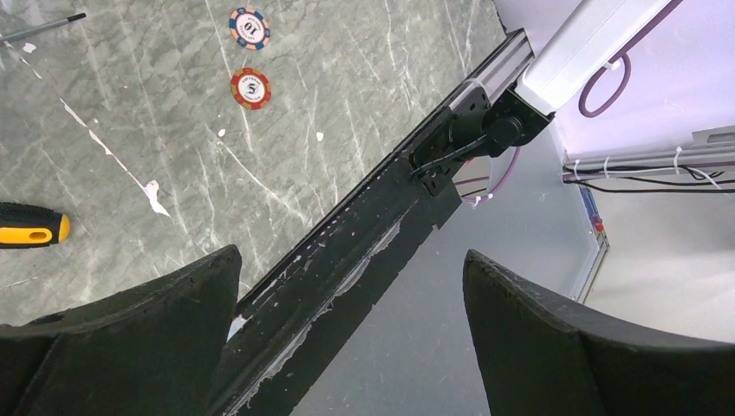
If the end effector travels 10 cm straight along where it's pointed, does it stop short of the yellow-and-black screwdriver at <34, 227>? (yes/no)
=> No.
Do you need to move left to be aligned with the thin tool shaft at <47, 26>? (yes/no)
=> Yes.
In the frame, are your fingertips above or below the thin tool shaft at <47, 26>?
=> Below.
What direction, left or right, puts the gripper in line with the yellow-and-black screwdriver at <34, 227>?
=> Left.
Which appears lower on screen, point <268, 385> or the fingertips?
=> Point <268, 385>.
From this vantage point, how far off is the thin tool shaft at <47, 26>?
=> About 27.2 cm.
